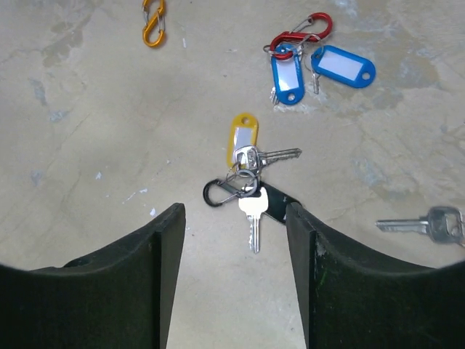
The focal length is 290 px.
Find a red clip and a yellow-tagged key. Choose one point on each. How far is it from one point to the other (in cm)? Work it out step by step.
Red clip: at (293, 35), depth: about 22.2 cm
Yellow-tagged key: at (244, 126), depth: about 23.7 cm
Difference across the image: about 7.9 cm
Depth difference = 23.7 - 22.2 = 1.5 cm
Straight-line distance = sqrt(difference across the image^2 + depth difference^2) = sqrt(7.9^2 + 1.5^2) = 8.0 cm
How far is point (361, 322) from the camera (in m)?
0.063
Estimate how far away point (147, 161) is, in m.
0.264
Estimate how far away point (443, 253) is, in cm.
19.1
